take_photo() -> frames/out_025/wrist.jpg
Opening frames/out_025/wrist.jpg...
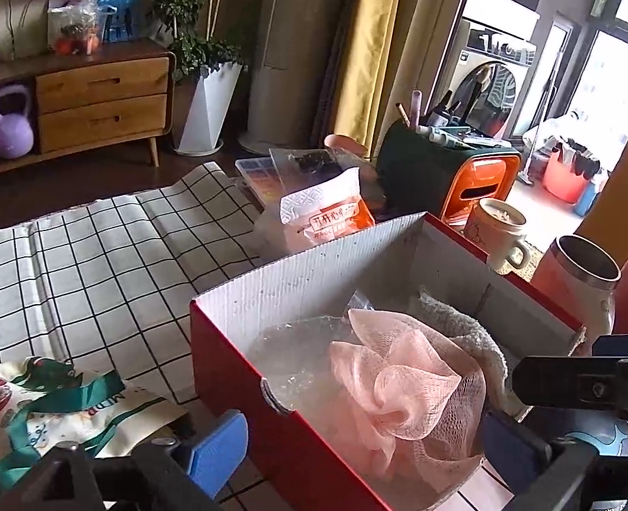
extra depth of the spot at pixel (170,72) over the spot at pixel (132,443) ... 1.202 m
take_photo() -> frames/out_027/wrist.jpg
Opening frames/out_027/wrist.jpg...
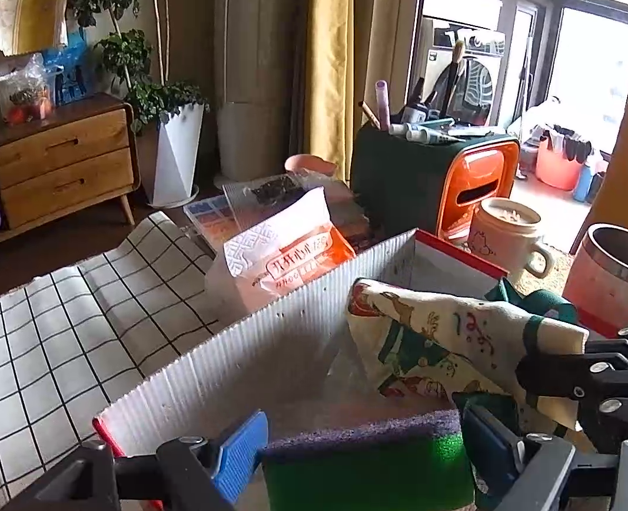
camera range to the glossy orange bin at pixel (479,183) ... 0.478 m
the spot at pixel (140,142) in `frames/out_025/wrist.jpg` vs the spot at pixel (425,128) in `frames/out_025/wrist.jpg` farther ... the spot at pixel (140,142) in `frames/out_025/wrist.jpg`
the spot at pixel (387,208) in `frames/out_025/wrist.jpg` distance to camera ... 0.631 m
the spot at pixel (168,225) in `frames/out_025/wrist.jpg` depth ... 0.528 m
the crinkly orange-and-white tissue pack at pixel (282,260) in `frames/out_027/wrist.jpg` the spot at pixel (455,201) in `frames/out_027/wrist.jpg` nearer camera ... the crinkly orange-and-white tissue pack at pixel (282,260) in `frames/out_027/wrist.jpg`
